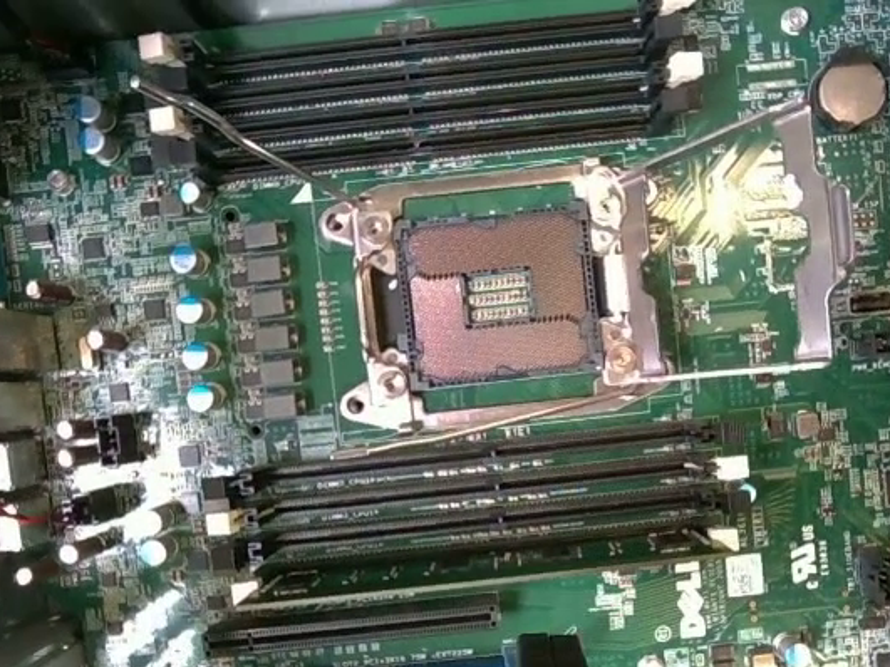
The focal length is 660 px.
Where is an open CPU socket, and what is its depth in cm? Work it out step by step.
Pixel: (500, 302)
Endpoints: (569, 164), (615, 410)
Apparent size = sqrt((615 - 569)**2 + (410 - 164)**2) = 250 px
Actual size ~ 7.7 cm
Distance from the camera = focal length * actual size / apparent size = 660 * 7.7 / 250 = 20.3 cm
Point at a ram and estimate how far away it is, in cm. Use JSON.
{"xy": [488, 547], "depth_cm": 20.4}
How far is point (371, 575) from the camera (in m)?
0.194
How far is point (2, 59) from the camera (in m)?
0.201
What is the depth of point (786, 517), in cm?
20.8
